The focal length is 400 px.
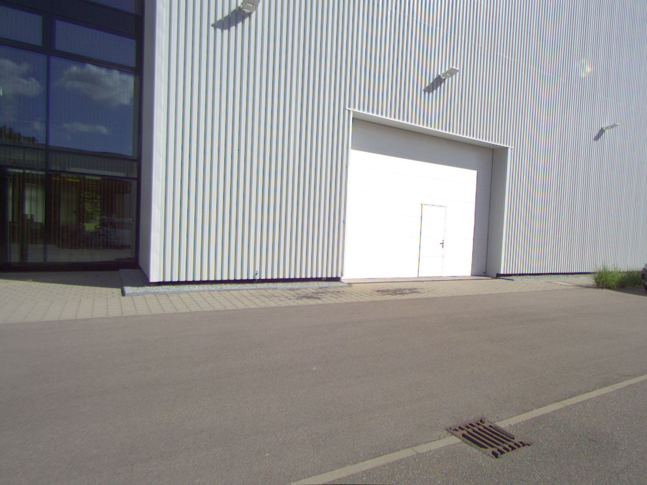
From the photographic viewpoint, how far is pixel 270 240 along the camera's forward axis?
9.62 metres

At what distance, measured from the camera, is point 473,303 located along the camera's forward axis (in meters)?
8.51

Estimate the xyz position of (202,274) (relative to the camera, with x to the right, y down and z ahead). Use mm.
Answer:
(-2634, 671, 8895)

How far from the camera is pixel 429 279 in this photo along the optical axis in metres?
11.8

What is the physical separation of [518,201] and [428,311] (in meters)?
8.51

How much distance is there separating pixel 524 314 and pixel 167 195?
7613mm

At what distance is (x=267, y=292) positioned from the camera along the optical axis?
28.2ft

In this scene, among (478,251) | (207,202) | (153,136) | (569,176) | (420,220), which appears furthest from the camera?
(569,176)

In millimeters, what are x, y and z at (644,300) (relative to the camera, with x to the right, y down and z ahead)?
(8508, 1463, 10022)

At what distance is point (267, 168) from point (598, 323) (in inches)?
298

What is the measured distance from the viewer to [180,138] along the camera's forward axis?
28.2 feet

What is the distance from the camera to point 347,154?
10.4m

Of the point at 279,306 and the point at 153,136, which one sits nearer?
the point at 279,306

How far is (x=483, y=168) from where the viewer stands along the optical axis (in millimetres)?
13862

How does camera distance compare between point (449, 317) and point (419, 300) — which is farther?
point (419, 300)

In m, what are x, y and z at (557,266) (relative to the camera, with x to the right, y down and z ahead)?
(9.31, 0.93, 15.27)

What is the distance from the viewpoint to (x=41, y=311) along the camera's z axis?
6.27 m

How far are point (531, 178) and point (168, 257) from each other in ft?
40.9

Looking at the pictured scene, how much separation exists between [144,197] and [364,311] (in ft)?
18.8

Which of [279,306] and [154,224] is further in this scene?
[154,224]

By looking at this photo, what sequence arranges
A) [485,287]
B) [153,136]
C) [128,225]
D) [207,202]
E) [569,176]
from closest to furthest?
[153,136] → [207,202] → [485,287] → [128,225] → [569,176]

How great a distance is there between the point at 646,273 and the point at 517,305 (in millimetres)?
6633

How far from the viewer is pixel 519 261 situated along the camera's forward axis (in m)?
14.1
